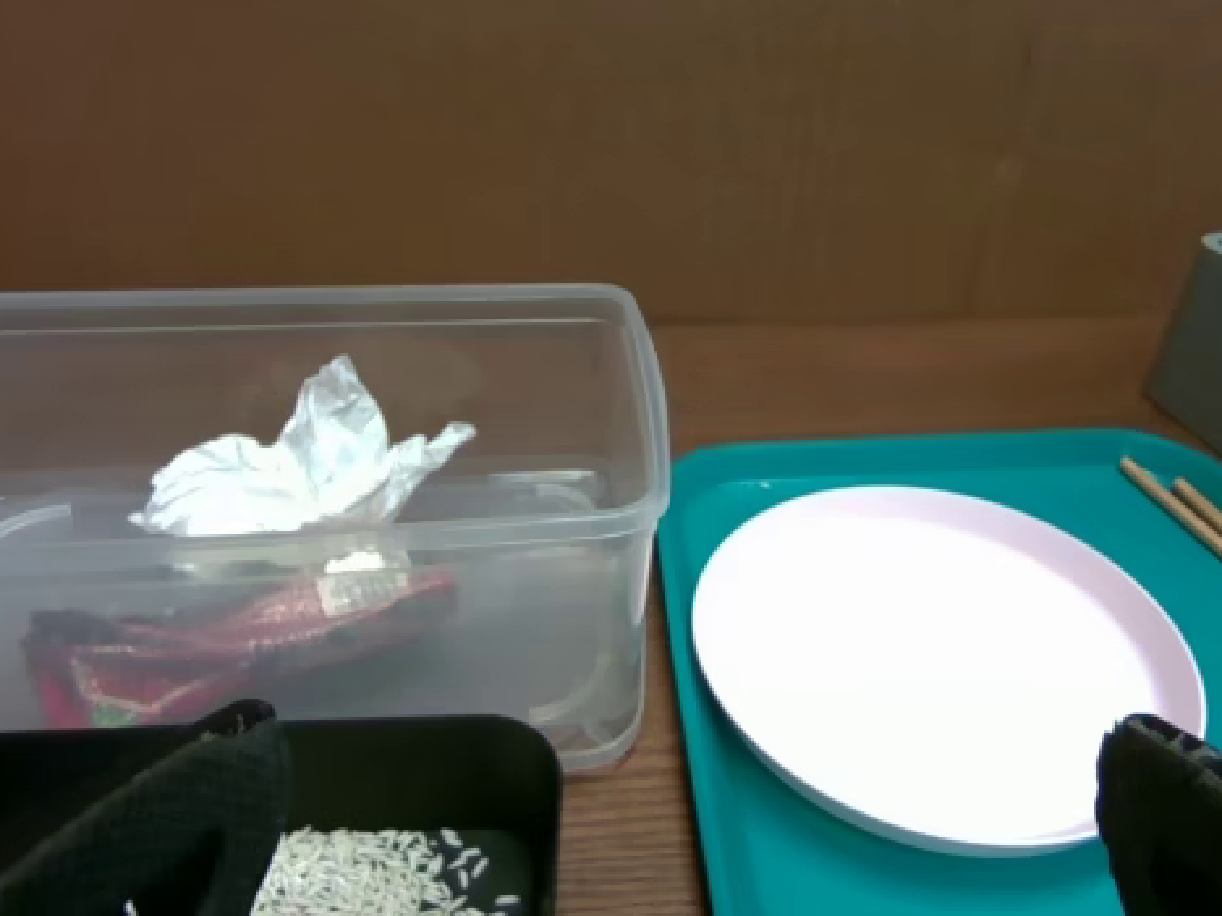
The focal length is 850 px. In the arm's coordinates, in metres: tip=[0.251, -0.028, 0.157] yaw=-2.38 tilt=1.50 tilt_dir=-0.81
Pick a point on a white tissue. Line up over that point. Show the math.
White tissue: at (325, 480)
Where the gripper would land: below the image
Gap right in the image ≈ -0.146 m
Gap up in the image ≈ 0.224 m
Image right, in the arm's axes = (cos(yaw), sin(yaw)) = (cos(-2.38), sin(-2.38)) = (-0.724, -0.690)
Image up, in the arm's axes = (-sin(yaw), cos(yaw)) = (0.690, -0.724)
Move = gap right * image right + gap up * image up = -0.146 * (-0.724, -0.690) + 0.224 * (0.690, -0.724) = (0.260, -0.061) m
Goal = tip + move = (0.251, -0.028) + (0.260, -0.061) = (0.511, -0.089) m
Length of the move = sqrt(0.260^2 + (-0.061)^2) = 0.267 m
Lined up already (within 0.02 m)? 0.267 >= 0.02, so no
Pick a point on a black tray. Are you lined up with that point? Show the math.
Black tray: at (461, 773)
Where the gripper would land: below the image
Gap right in the image ≈ -0.064 m
Gap up in the image ≈ 0.105 m
Image right, in the arm's axes = (cos(yaw), sin(yaw)) = (cos(-2.38), sin(-2.38)) = (-0.724, -0.690)
Image up, in the arm's axes = (-sin(yaw), cos(yaw)) = (0.690, -0.724)
Move = gap right * image right + gap up * image up = -0.064 * (-0.724, -0.690) + 0.105 * (0.690, -0.724) = (0.119, -0.032) m
Goal = tip + move = (0.251, -0.028) + (0.119, -0.032) = (0.370, -0.060) m
Length of the move = sqrt(0.119^2 + (-0.032)^2) = 0.123 m
Lined up (within 0.02 m)? 0.123 >= 0.02, so no
